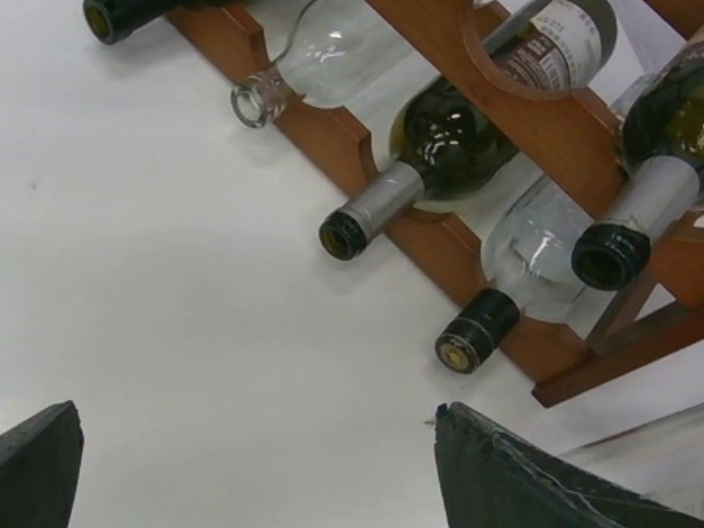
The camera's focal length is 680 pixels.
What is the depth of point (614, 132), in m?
0.31
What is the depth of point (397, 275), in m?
0.43
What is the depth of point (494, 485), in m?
0.11
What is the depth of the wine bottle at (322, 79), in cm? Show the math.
Physical span ≈ 5.2 cm
Edge pixels: (289, 37), (341, 103)
Span in the image = √((341 - 289)² + (103 - 37)²) = 84 px
Distance = focal length · physical span / span in the image = 680 · 5.2 / 84 = 42.1 cm
